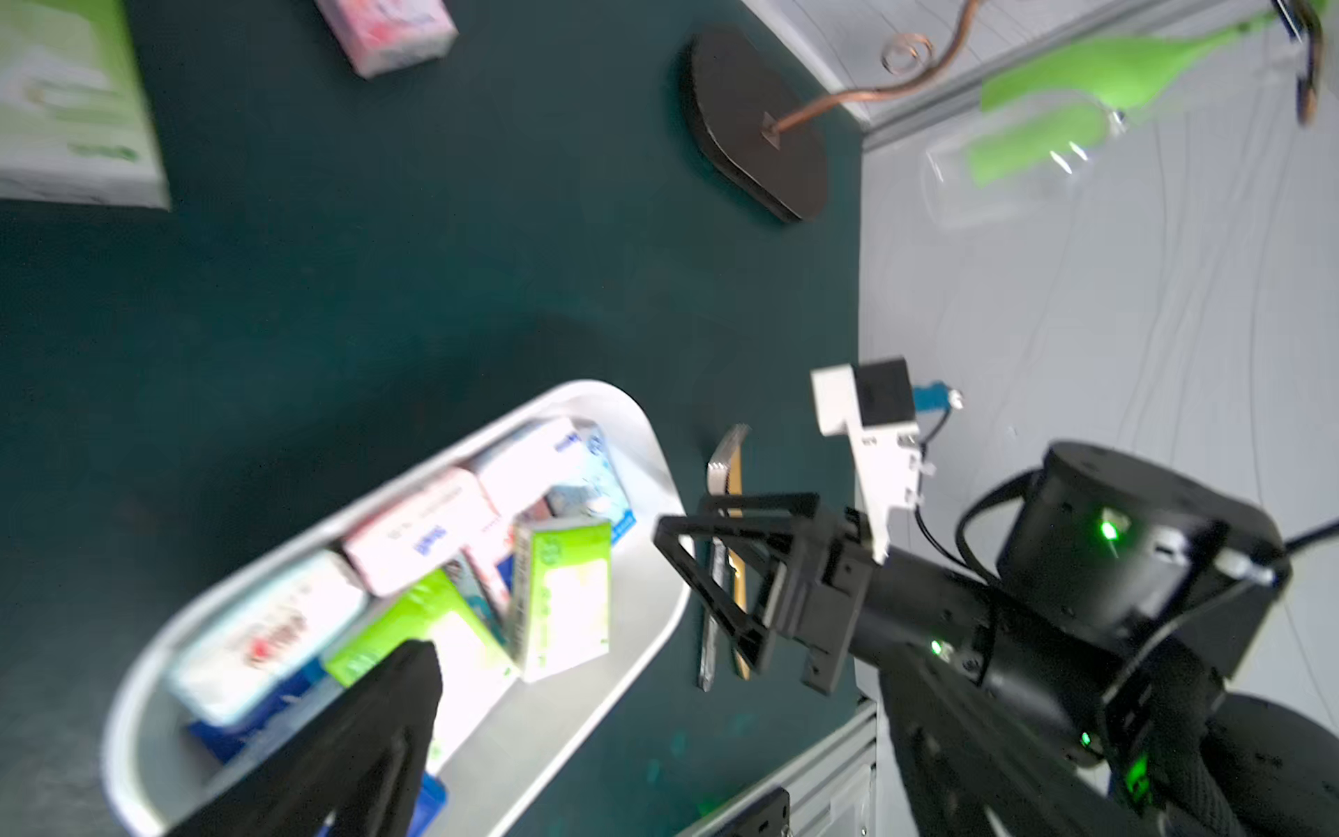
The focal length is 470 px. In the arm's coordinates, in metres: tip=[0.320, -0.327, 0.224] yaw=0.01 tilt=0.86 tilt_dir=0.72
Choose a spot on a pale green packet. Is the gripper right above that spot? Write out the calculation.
Pale green packet: pixel (429, 614)
Where the gripper would land: (447, 549)
Offset right in the image ≈ -0.004 m
Offset up in the image ≈ -0.027 m
Image right, in the arm's axes = (cos(yaw), sin(yaw)) = (cos(0.01), sin(0.01)) = (1.000, 0.010)
Image up, in the arm's axes = (-sin(yaw), cos(yaw)) = (-0.010, 1.000)
Move = offset right · image right + offset up · image up = -0.004 · (1.000, 0.010) + (-0.027) · (-0.010, 1.000) = (-0.004, -0.027) m
New position = tip + move = (0.320, -0.327) + (-0.004, -0.027) = (0.316, -0.354) m
Length of the move = √((-0.004)² + (-0.027)²) = 0.027 m
Lined up (within 0.02 m)? 0.027 ≥ 0.02, so no
